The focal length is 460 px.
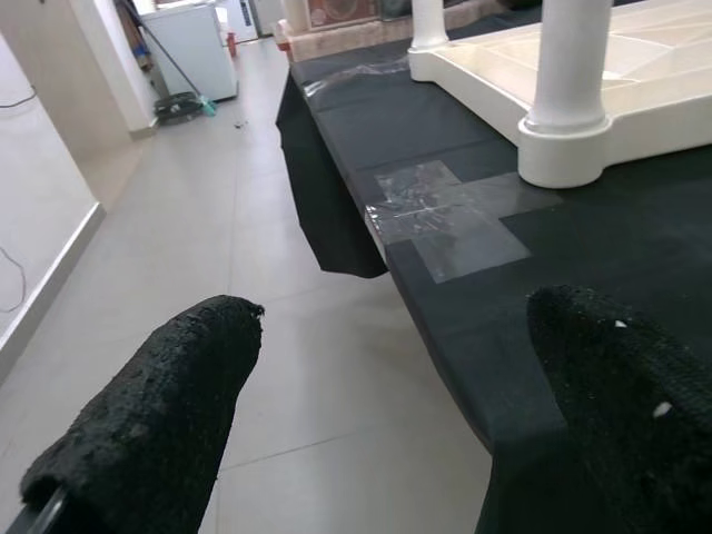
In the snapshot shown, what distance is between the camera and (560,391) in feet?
0.297

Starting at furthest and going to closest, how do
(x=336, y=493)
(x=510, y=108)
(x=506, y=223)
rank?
1. (x=336, y=493)
2. (x=510, y=108)
3. (x=506, y=223)

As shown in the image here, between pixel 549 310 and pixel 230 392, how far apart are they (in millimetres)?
65

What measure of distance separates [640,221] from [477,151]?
14.1 cm

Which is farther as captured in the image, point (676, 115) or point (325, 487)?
point (325, 487)

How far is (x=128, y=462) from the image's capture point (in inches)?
2.23

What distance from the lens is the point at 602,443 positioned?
0.076 metres

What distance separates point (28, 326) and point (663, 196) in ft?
5.409

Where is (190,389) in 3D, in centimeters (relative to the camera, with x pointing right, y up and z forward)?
(-2.6, -1.9, 7.0)

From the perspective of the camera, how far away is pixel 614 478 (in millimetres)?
73

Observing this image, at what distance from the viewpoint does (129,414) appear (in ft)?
0.199

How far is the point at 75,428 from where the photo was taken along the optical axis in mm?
59

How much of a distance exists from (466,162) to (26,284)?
158.5 cm

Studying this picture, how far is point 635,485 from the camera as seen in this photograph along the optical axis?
6.7cm

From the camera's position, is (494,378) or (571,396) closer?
(571,396)

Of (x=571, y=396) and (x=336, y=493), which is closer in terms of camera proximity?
(x=571, y=396)

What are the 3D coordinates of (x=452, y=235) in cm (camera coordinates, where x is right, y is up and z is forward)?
(5.3, 1.9, 26.1)

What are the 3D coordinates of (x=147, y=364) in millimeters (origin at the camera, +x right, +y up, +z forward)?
(-31, -14, 68)

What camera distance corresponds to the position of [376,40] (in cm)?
108.4

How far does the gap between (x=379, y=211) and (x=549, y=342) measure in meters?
0.214

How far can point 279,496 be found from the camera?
0.853 meters

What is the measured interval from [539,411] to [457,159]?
0.229m

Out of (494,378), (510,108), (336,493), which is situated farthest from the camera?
(336,493)
